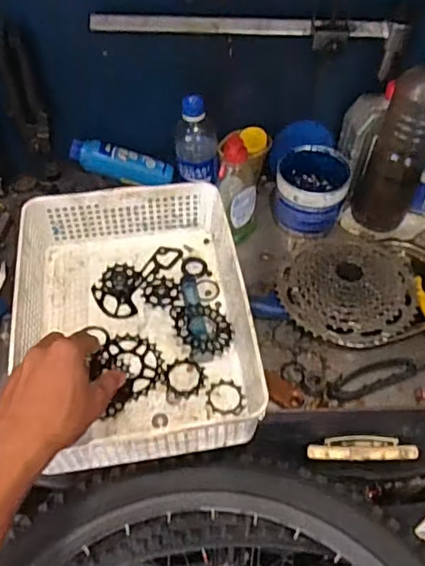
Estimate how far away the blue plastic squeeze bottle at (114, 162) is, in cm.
80.6
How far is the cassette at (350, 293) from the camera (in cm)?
69.4
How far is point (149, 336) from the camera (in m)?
0.57
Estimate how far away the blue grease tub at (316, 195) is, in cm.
78.5
